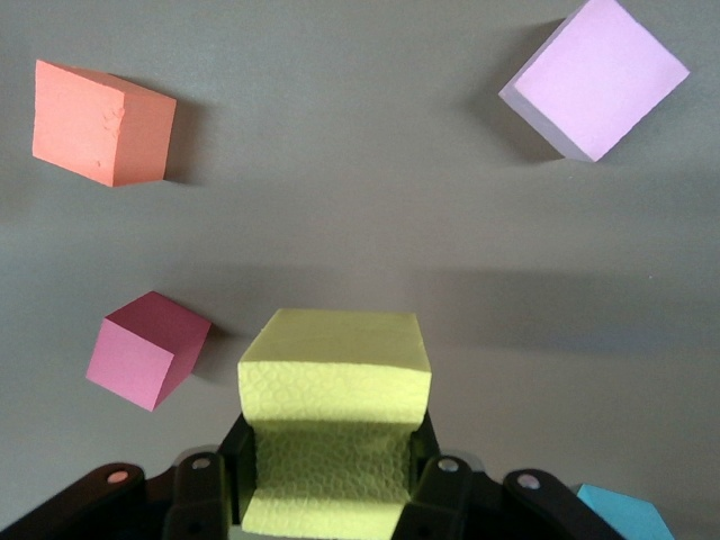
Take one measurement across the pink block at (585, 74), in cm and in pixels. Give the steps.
Actual span: about 6.4 cm
Edges: (548, 39), (635, 122)
Span in pixels = sqrt((635 - 548)^2 + (122 - 39)^2) = 120 px
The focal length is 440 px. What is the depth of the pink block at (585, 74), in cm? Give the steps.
Distance from the camera = focal length * actual span / span in pixels = 440 * 6.4 / 120 = 23.5 cm
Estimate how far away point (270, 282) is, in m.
0.36
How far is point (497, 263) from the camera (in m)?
0.32
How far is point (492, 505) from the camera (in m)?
0.11
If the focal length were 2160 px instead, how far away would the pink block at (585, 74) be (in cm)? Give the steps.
Distance from the camera = focal length * actual span / span in pixels = 2160 * 6.4 / 120 = 115.2 cm
